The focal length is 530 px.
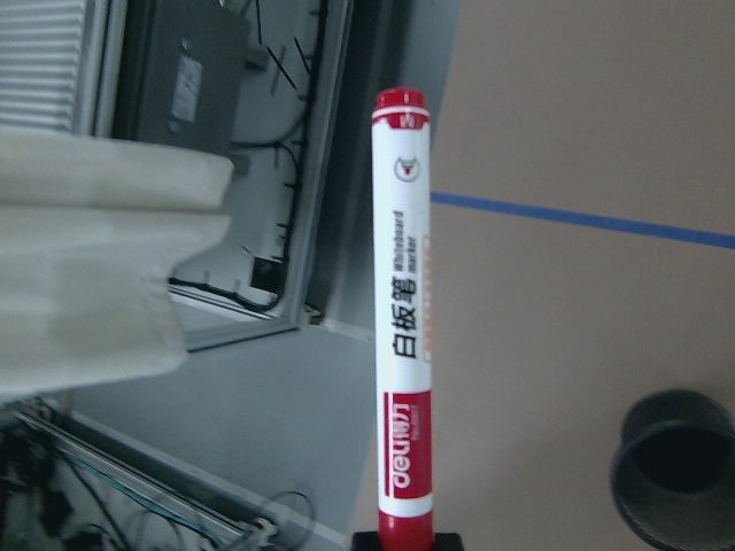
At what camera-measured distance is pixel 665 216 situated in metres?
0.429

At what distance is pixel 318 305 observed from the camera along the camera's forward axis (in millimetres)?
1076

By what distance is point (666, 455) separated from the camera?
44.0 centimetres

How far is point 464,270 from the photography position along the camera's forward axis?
52.2cm

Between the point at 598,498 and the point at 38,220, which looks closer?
the point at 598,498

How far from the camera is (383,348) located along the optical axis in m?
0.129

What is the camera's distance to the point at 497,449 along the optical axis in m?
0.516

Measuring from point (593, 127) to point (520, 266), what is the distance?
0.439 feet

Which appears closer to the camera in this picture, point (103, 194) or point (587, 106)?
point (587, 106)

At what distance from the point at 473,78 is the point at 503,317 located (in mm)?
228

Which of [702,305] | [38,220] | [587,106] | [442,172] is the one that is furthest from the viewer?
[38,220]

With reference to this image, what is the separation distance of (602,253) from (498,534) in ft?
0.949

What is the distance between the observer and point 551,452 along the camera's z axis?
0.489 m

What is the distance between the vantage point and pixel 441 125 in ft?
1.721

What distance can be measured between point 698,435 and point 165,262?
0.630 meters

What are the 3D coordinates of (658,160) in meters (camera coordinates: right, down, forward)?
(0.235, -0.095, 0.429)

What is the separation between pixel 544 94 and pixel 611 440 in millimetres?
308

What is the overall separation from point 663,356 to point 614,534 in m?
0.165

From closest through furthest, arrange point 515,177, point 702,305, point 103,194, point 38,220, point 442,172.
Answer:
point 702,305 → point 515,177 → point 442,172 → point 38,220 → point 103,194

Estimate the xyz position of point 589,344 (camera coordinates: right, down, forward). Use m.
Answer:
(0.195, 0.059, 0.467)

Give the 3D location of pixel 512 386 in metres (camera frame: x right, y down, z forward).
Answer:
(0.138, 0.103, 0.506)

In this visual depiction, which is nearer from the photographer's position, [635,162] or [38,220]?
[635,162]

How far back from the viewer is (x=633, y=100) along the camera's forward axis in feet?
1.427
